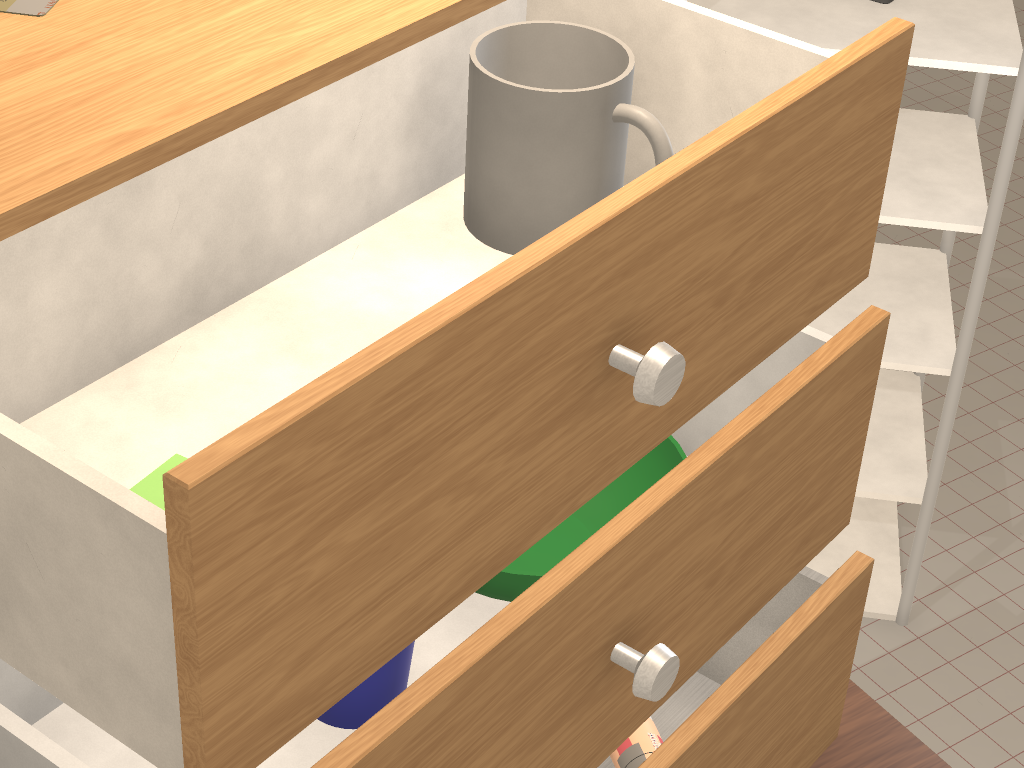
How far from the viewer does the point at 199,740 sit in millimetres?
665

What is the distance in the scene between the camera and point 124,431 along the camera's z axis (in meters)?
0.86

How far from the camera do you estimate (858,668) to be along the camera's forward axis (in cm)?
248.7

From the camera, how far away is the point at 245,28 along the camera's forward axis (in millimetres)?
849

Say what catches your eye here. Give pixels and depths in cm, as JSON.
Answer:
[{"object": "mug", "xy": [547, 132], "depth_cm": 96.1}]

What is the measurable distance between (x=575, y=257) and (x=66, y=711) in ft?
1.26

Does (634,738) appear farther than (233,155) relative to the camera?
Yes

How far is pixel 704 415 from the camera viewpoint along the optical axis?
1114 millimetres

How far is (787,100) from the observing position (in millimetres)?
846

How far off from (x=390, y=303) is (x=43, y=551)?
1.044ft

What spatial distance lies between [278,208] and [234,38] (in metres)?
0.13

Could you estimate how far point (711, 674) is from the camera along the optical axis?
1.21 meters

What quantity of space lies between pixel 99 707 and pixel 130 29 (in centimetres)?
31.3

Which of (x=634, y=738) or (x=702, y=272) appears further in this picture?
(x=634, y=738)

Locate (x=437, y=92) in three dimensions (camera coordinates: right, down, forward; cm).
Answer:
(-4.1, -16.0, 102.5)

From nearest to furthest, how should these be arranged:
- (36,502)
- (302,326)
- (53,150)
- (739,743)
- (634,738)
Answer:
(36,502) < (53,150) < (302,326) < (739,743) < (634,738)

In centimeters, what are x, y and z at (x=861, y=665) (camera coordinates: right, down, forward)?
(46.6, 37.5, 249.2)

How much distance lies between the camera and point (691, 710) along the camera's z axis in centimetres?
118.9
